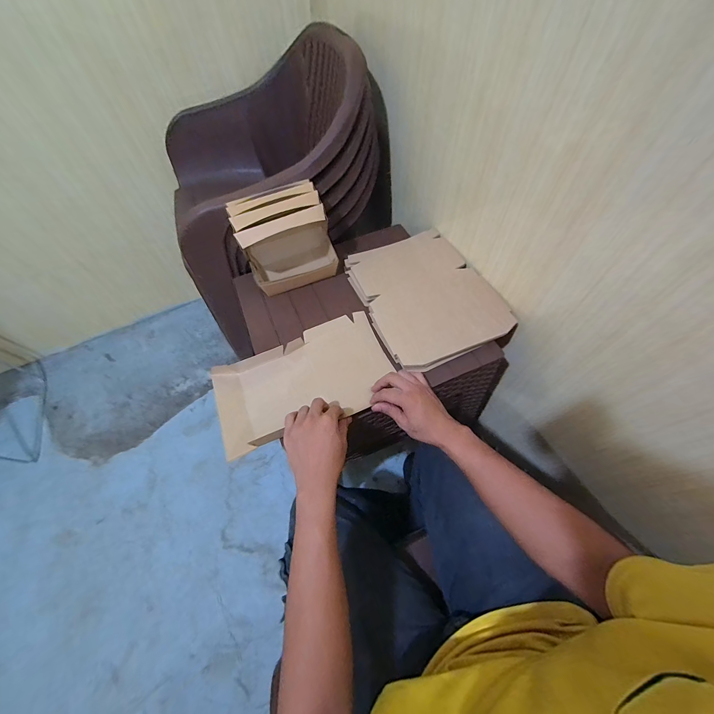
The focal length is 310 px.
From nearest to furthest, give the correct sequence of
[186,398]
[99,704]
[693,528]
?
1. [693,528]
2. [99,704]
3. [186,398]

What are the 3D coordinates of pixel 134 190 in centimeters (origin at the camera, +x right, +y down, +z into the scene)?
(-77.2, -58.0, 108.1)

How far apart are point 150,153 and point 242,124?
0.344 m

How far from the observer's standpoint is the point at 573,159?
1.353 feet

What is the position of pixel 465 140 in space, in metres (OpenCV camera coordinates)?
(0.198, -0.395, 0.566)

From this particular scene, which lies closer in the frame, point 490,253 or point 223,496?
point 490,253

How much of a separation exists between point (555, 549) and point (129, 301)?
1650 millimetres

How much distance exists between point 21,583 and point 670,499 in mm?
1648

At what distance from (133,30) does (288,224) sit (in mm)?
792

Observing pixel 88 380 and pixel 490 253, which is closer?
pixel 490 253

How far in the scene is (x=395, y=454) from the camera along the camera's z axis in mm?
1100

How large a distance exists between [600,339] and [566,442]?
9.86 inches

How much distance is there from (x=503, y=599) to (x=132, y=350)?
5.001 feet

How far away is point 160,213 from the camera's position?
115.6 cm

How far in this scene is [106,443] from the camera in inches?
45.11

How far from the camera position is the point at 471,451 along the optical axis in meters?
0.451

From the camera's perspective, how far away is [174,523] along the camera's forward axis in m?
0.993

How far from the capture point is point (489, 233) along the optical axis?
1.973 feet

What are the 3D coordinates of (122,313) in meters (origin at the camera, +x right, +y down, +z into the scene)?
(-1.054, -0.195, 1.397)

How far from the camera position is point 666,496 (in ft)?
1.563

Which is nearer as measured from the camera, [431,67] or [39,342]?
[431,67]

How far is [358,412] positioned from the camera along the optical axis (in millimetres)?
549

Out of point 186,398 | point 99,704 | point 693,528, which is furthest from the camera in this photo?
point 186,398
